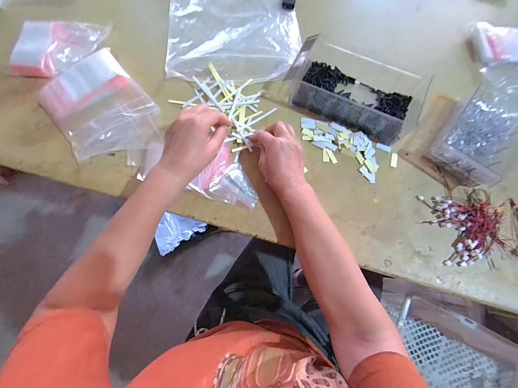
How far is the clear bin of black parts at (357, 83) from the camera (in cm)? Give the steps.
Opposite edges: (289, 68), (419, 118)
True span ≈ 27.2 cm
Span in pixels = sqrt((419 - 289)^2 + (118 - 68)^2) = 139 px
Focal length ≈ 220 px
Depth = focal length * true span / span in pixels = 220 * 27.2 / 139 = 43.1 cm
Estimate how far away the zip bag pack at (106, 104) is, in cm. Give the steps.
Opposite edges: (84, 58), (143, 148)
True span ≈ 20.2 cm
Span in pixels = sqrt((143 - 84)^2 + (148 - 58)^2) = 108 px
Depth = focal length * true span / span in pixels = 220 * 20.2 / 108 = 41.1 cm
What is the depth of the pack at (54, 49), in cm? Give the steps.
Opposite edges: (10, 71), (112, 24)
True span ≈ 23.1 cm
Span in pixels = sqrt((112 - 10)^2 + (71 - 24)^2) = 112 px
Depth = focal length * true span / span in pixels = 220 * 23.1 / 112 = 45.4 cm
